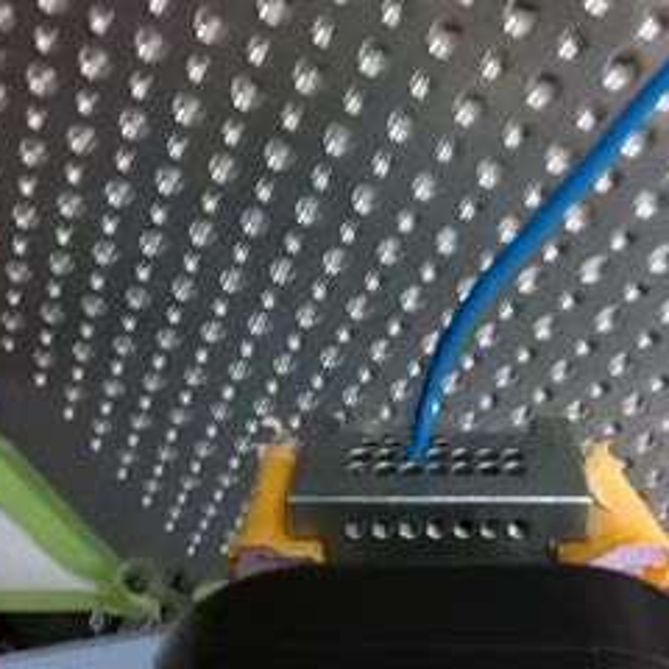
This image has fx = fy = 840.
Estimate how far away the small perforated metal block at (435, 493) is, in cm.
11.1
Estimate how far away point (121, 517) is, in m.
0.407
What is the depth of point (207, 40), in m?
0.228
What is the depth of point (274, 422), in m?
0.335
